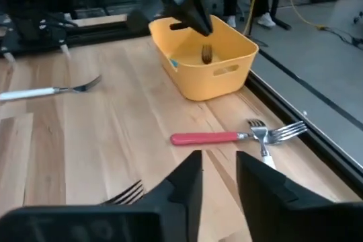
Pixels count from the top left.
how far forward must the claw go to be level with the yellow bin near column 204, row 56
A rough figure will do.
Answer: about 41 cm
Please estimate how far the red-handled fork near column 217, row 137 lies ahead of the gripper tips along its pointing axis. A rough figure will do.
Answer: about 19 cm
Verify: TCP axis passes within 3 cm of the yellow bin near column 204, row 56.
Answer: yes
